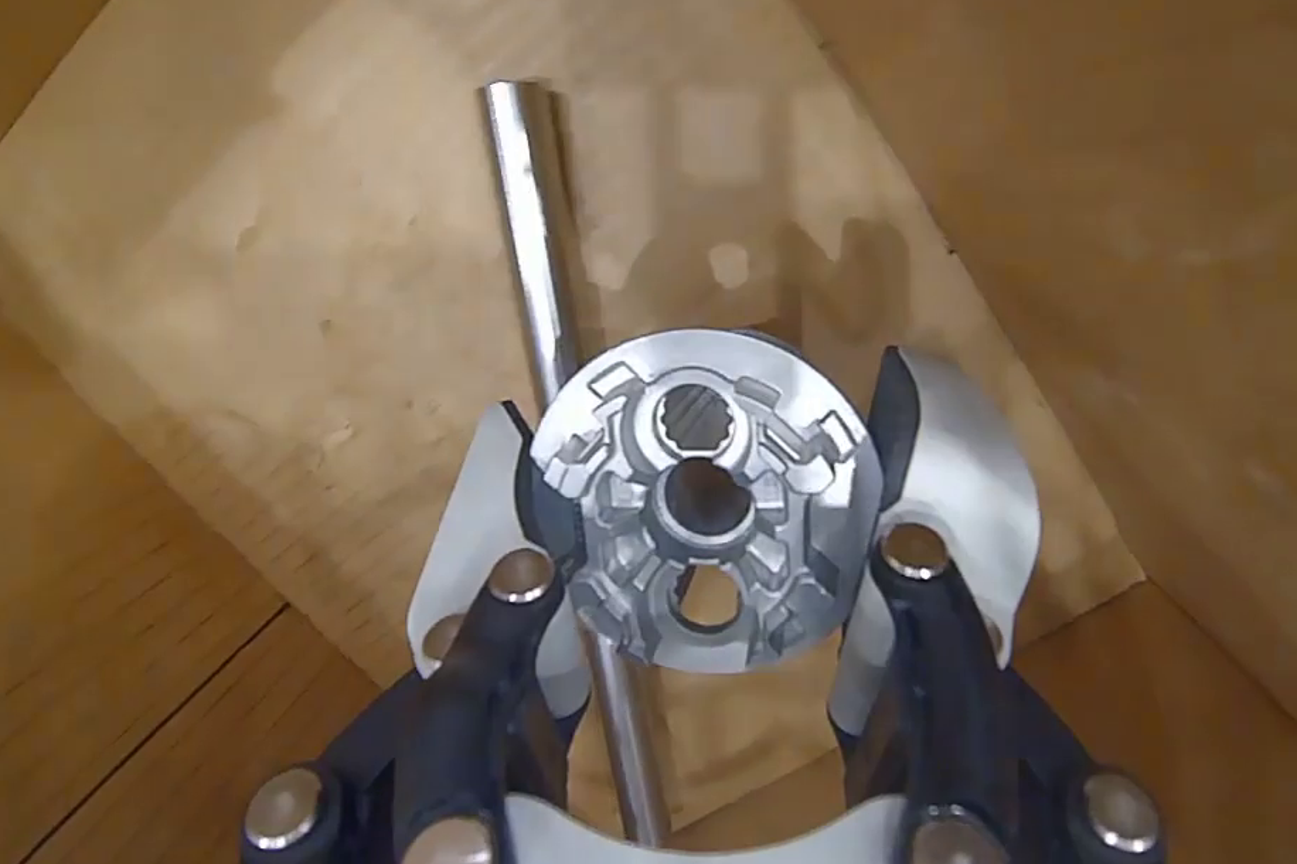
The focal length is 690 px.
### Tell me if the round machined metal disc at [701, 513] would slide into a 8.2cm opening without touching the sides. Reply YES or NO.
YES

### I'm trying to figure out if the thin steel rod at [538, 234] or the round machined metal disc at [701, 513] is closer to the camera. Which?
That would be the round machined metal disc.

